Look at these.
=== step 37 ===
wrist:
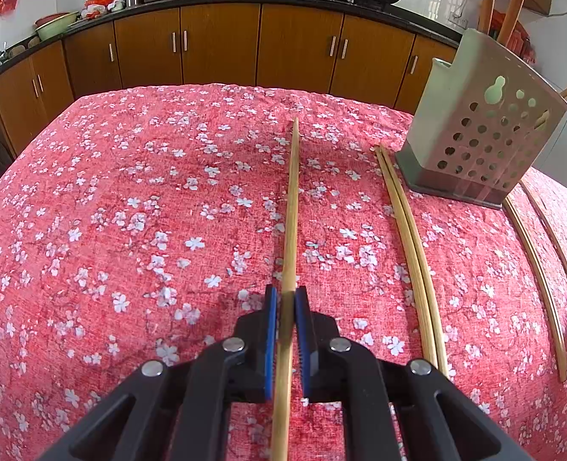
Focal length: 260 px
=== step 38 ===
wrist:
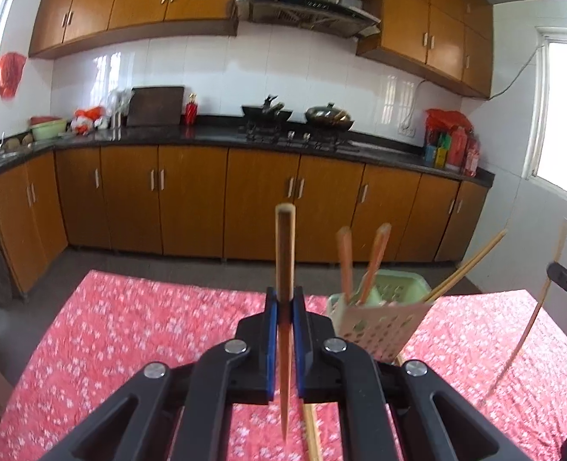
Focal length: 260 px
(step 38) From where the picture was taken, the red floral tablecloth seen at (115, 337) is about 0.32 m away.
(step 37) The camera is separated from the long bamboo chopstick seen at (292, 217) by 0.16 m.
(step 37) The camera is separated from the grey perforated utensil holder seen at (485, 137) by 0.15 m.
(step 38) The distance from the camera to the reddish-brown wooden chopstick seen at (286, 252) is 0.10 m.
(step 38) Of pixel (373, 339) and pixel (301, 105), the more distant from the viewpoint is pixel (301, 105).
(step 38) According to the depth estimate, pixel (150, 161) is 1.25 m from the camera.
